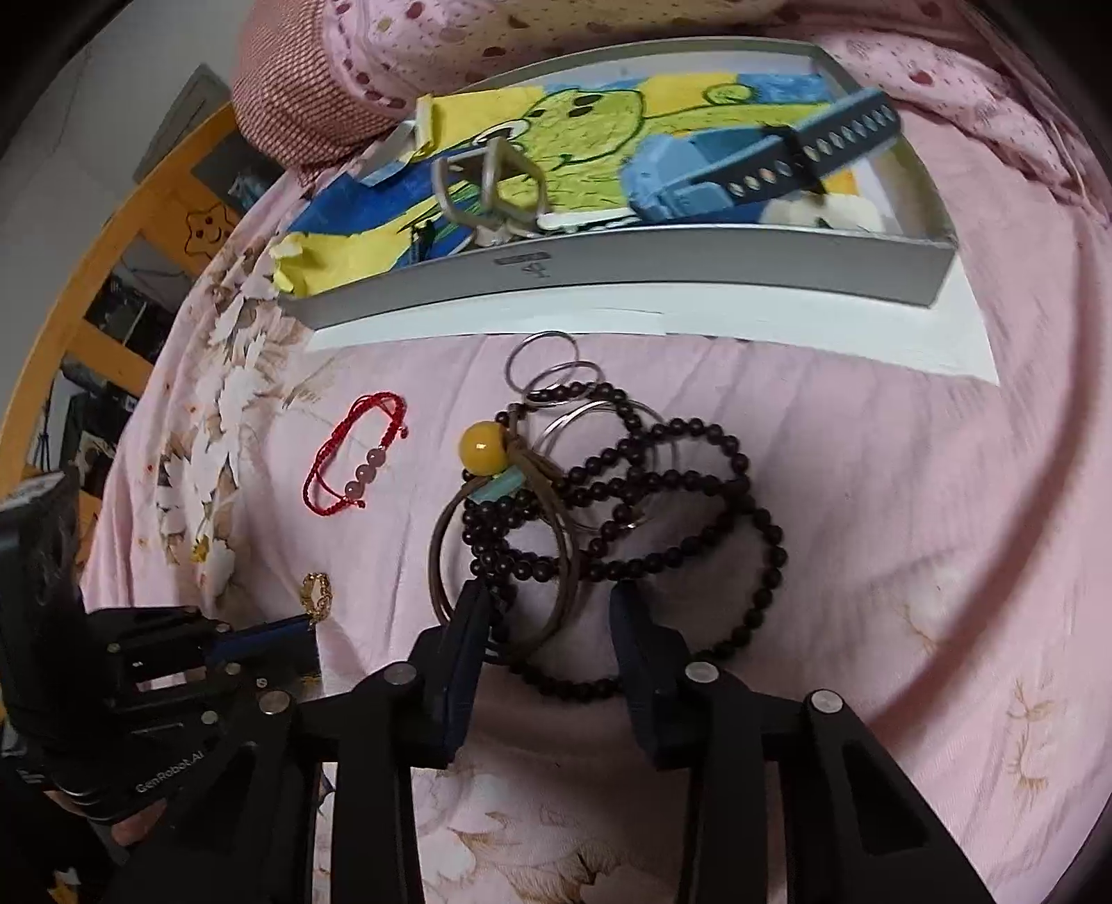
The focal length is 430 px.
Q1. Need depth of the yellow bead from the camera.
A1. 133 mm.

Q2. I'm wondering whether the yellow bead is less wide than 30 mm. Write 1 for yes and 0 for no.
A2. 1

